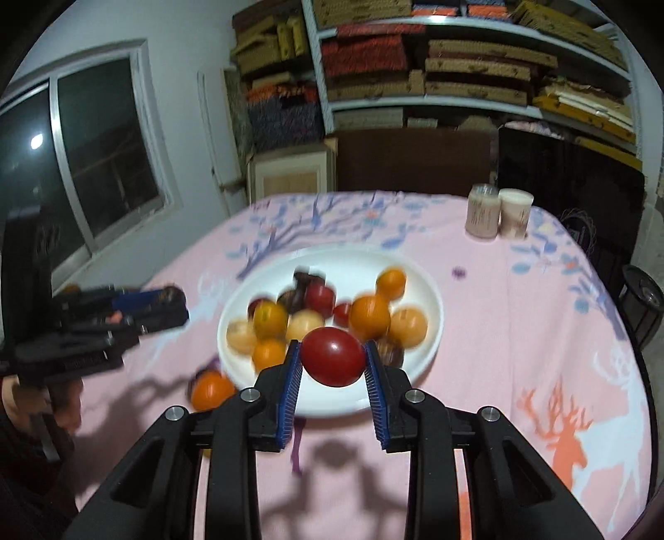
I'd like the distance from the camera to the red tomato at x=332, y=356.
The depth is 10.7cm.
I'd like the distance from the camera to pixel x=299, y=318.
The depth is 26.5cm.
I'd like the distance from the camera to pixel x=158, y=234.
The depth is 116.4cm.
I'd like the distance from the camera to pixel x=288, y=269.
The depth is 37.2cm.
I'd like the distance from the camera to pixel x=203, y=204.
The depth is 138.5cm.
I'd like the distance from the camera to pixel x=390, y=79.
The depth is 95.9cm.
